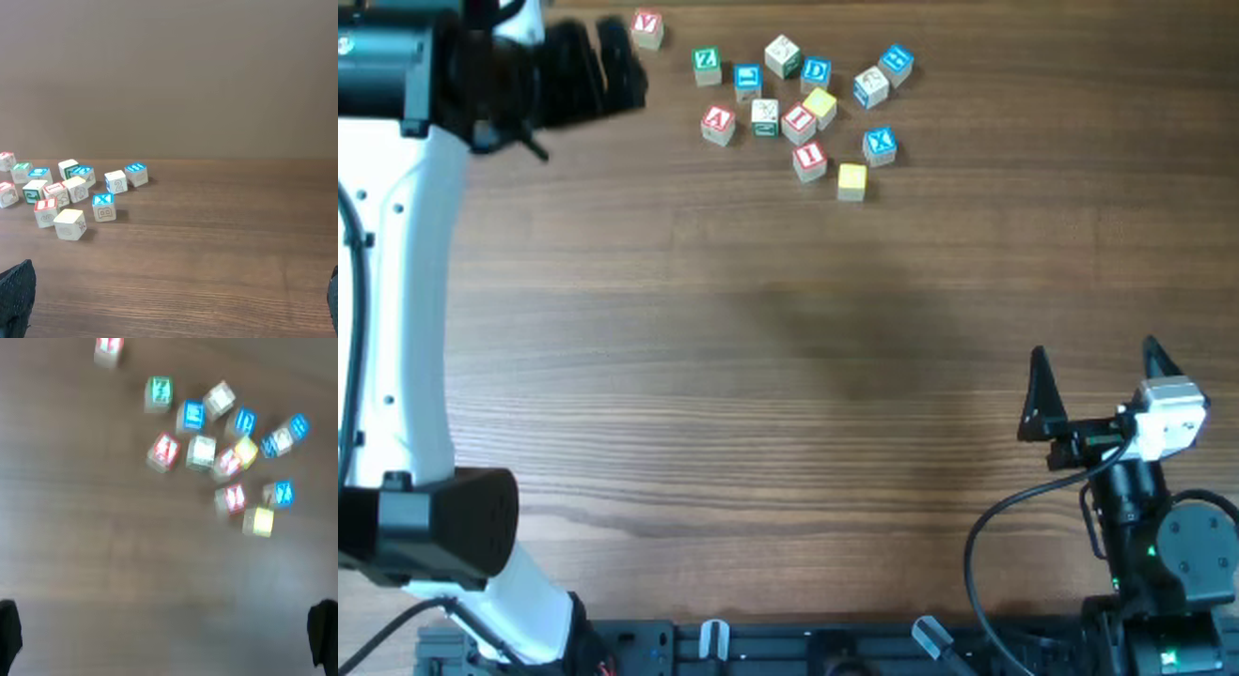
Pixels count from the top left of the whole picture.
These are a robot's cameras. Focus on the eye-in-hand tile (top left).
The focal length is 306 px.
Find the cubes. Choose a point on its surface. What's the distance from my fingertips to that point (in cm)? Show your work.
Where the fingertips would meet: at (181, 279), depth ~ 9.5 cm
Cubes: at (69, 223), depth ~ 39.8 cm
Forward = object depth - fingertip depth = 39.8 - 9.5 = 30.3 cm
Right of the fingertips ~ -14.6 cm
Down from the fingertips ~ 3.7 cm
Straight-line distance = sqrt(forward**2 + right**2 + down**2) = sqrt(30.3**2 + (-14.6)**2 + 3.7**2) = 33.8 cm
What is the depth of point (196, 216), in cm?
44.1
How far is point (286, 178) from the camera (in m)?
0.530
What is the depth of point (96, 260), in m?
0.367
